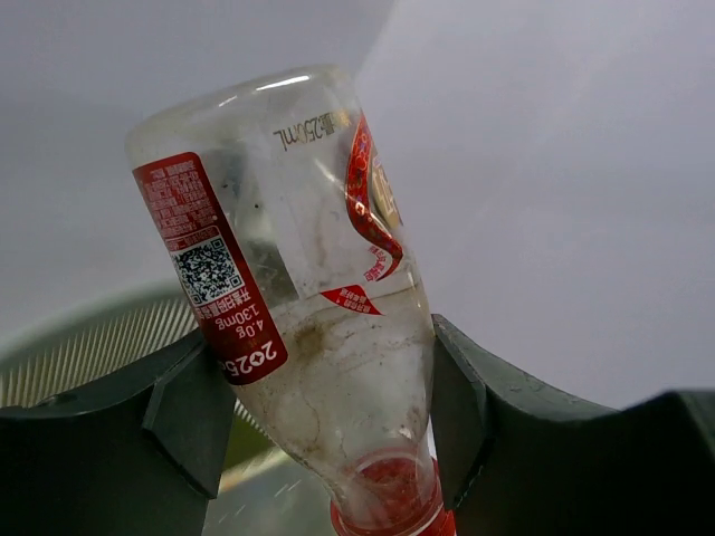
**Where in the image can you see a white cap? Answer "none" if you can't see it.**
none

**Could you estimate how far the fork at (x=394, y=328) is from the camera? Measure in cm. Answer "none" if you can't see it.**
none

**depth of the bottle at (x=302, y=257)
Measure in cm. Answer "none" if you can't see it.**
Approximately 10.8 cm

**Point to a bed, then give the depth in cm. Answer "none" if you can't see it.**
none

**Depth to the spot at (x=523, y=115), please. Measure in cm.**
Approximately 50.7 cm

